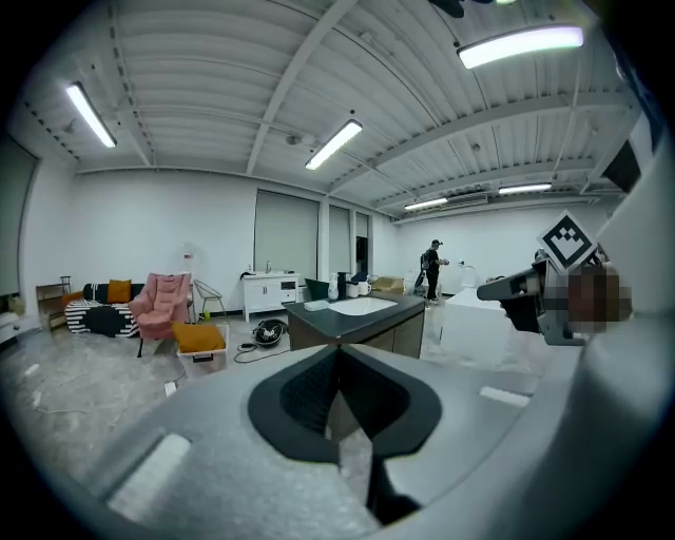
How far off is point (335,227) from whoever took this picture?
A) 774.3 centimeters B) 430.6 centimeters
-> B
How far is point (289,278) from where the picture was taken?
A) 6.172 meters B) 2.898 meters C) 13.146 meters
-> B
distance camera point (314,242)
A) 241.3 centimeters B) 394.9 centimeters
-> B
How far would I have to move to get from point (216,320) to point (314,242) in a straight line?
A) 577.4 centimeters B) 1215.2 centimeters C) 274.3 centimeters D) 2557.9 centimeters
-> C
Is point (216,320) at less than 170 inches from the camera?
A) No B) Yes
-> B
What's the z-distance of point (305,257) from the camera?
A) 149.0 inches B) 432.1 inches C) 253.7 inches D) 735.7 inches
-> A
